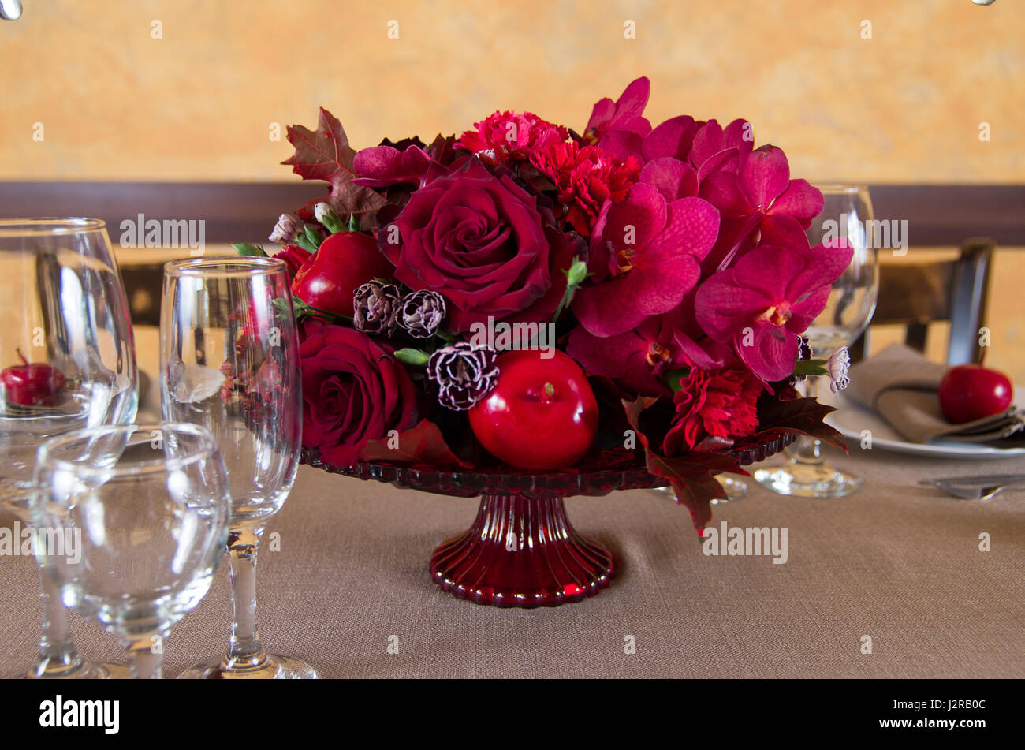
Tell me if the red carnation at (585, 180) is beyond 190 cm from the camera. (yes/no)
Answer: no
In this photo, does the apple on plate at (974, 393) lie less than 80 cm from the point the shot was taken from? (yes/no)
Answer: no
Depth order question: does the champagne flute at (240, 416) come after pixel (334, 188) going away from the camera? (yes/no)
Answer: no
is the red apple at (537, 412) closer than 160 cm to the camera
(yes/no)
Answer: yes
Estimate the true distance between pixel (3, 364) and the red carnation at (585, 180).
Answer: about 31.2 cm
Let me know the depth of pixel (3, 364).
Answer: about 70.2 cm
